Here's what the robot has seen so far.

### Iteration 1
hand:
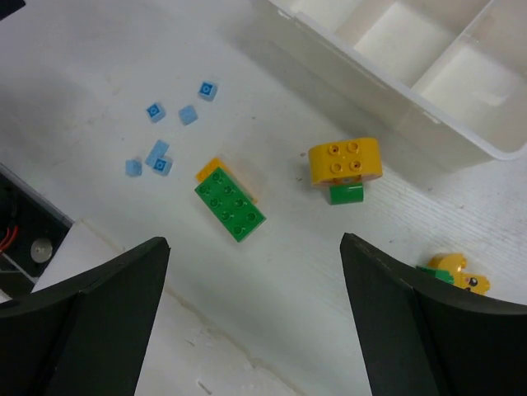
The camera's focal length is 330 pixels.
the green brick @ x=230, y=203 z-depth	28 cm.
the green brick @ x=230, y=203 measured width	3 cm.

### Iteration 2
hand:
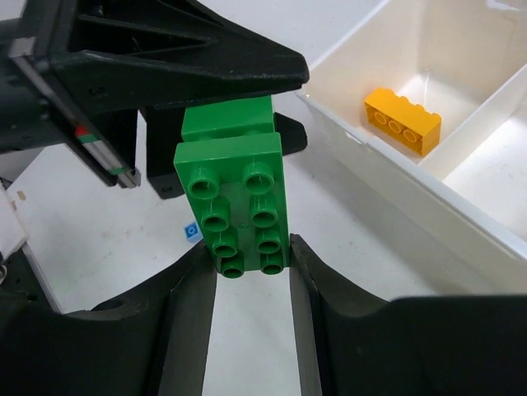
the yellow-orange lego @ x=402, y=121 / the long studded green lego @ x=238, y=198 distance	20 cm.
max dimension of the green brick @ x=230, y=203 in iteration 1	6 cm.
